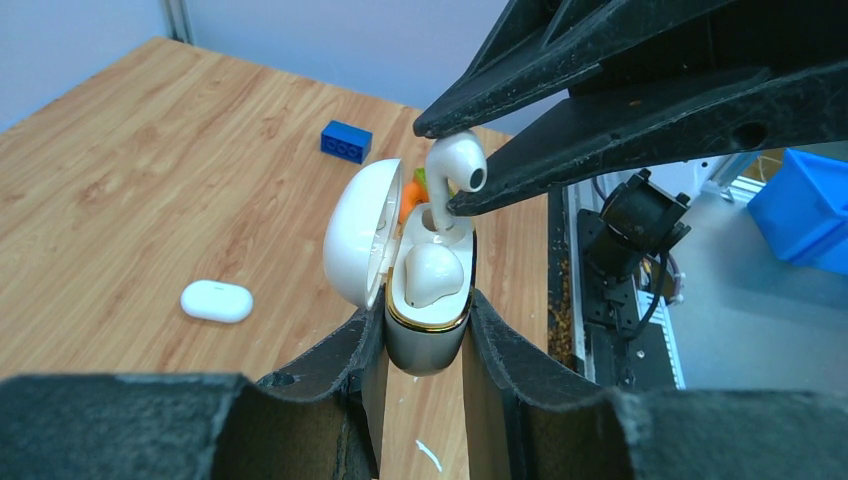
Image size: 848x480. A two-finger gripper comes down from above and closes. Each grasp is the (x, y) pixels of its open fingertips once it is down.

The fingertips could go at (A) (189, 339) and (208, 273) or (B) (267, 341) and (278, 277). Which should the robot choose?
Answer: A

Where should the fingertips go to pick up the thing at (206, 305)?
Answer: [[175, 316], [259, 297]]

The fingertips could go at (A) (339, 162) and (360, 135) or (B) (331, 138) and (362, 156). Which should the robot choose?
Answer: A

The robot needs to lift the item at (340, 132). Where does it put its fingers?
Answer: [[315, 148], [376, 147]]

